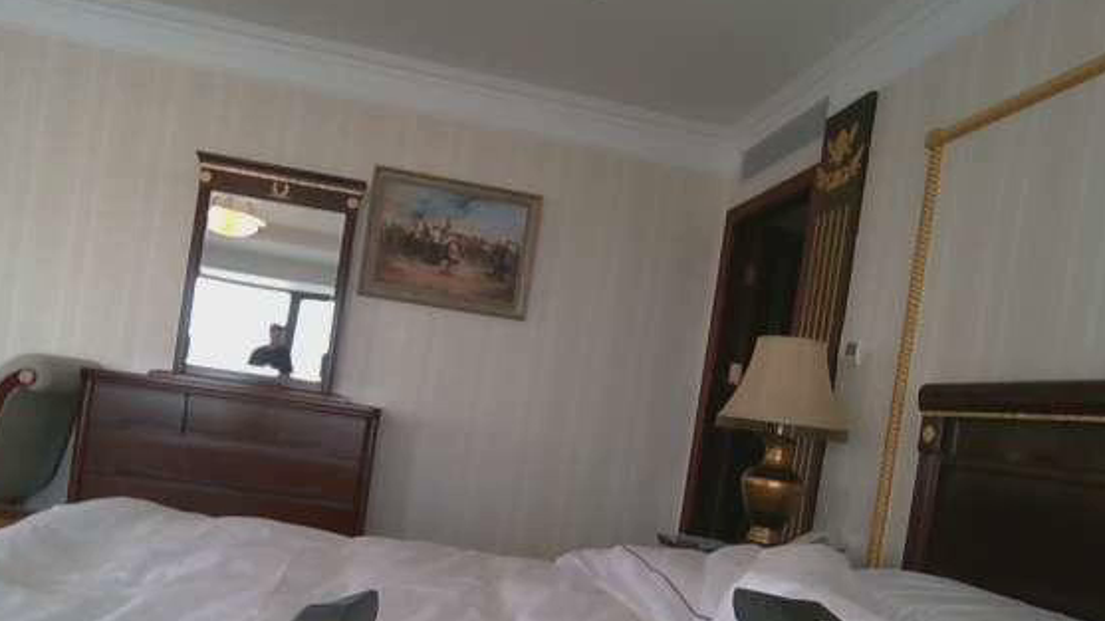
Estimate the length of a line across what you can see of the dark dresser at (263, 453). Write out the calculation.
Real span ≈ 111.5 cm
Edges: (78, 431), (369, 467)
Span in the image = √((369 − 78)² + (467 − 431)²) = 293 px
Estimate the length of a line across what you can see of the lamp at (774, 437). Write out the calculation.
Real span ≈ 57.7 cm
Edges: (742, 498), (823, 344)
Span in the image = √((823 − 742)² + (498 − 344)²) = 174 px
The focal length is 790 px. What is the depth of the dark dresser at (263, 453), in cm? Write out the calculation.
Depth = focal length × real span ÷ span in the image = 790 × 111.5 ÷ 293 = 300.6 cm
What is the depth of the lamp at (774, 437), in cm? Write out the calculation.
Depth = focal length × real span ÷ span in the image = 790 × 57.7 ÷ 174 = 262.0 cm
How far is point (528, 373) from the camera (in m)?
3.74
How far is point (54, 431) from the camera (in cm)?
304.5
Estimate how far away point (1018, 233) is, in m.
2.02
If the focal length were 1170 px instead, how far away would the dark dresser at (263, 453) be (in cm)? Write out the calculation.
Depth = focal length × real span ÷ span in the image = 1170 × 111.5 ÷ 293 = 445.2 cm
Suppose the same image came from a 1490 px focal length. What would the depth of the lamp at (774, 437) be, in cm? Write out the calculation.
Depth = focal length × real span ÷ span in the image = 1490 × 57.7 ÷ 174 = 494.1 cm
